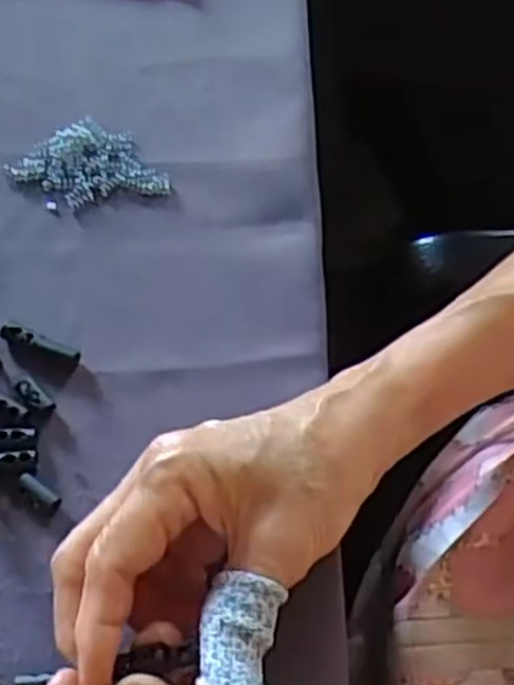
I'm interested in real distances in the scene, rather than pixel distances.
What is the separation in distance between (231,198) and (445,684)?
0.231 meters

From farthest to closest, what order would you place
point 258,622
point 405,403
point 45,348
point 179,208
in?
point 179,208, point 45,348, point 405,403, point 258,622

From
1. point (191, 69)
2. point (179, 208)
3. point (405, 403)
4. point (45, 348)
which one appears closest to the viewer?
point (405, 403)

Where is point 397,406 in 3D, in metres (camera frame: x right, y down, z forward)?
(0.049, 0.023, 0.296)

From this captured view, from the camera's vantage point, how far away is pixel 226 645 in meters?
0.253

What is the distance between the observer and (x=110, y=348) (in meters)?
0.364

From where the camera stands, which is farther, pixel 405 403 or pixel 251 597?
pixel 405 403

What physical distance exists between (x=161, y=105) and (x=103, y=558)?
25.8cm

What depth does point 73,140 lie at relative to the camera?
405mm

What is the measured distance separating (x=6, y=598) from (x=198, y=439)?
109mm

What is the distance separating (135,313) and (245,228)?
2.69 inches

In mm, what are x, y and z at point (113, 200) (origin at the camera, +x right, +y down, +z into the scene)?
(-69, -68, 398)

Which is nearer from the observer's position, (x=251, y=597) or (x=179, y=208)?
(x=251, y=597)

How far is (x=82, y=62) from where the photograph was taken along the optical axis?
1.439 ft

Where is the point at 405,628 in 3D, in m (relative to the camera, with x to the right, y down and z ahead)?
(0.057, 0.110, 0.325)

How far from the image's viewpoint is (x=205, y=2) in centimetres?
46.5

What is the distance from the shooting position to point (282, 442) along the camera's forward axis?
277mm

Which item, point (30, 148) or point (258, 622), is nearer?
point (258, 622)

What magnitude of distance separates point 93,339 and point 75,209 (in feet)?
0.234

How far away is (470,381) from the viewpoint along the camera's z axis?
1.029 feet

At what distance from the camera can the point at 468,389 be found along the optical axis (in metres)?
0.315

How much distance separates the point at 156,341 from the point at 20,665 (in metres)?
0.142

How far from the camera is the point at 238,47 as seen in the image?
445 mm
